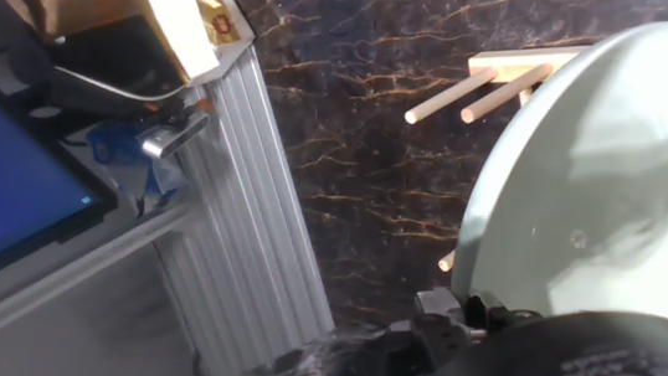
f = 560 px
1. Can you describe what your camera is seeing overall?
I see a dark, marble-patterned surface with a wooden rack with pegs and a large pale plate on the right, close to my gripper. On the left there is a grooved metal beam, with a screen and some cluttered items beyond it.
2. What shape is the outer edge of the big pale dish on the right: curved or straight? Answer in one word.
Curved
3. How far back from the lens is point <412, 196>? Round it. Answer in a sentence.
The depth at point <412, 196> is 0.54 m.
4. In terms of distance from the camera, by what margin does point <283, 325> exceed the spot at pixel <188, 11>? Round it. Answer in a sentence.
Subtracting the depth of the spot at pixel <188, 11> from that of point <283, 325> gives 0.25 m.
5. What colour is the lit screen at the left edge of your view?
The screen is blue.
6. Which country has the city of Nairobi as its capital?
Nairobi is the capital of Kenya.
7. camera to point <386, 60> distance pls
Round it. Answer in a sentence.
The depth of point <386, 60> is 0.49 m.
